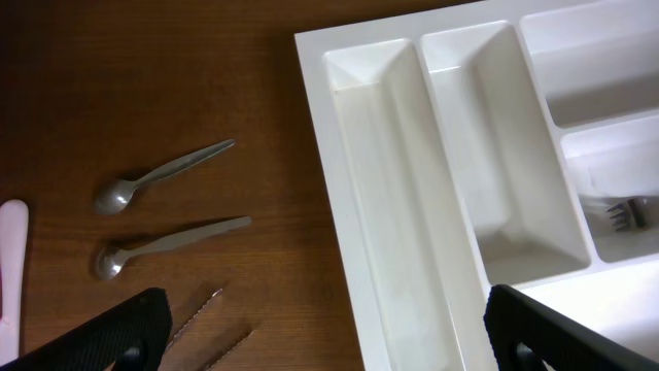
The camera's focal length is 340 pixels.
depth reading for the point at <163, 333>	93 mm
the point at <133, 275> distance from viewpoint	273 mm
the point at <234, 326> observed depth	267 mm
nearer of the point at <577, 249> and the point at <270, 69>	the point at <577, 249>
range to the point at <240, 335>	266 mm
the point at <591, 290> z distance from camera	271 mm
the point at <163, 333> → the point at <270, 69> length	263 mm
